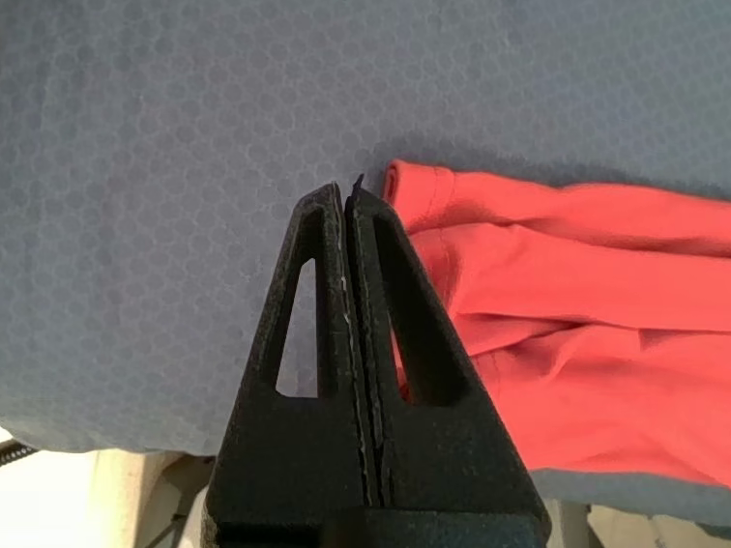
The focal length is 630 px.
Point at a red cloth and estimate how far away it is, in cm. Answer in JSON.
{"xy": [654, 305], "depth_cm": 25.5}
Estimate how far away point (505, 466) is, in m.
0.08
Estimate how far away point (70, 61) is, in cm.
21.3
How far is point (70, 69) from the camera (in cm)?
21.3
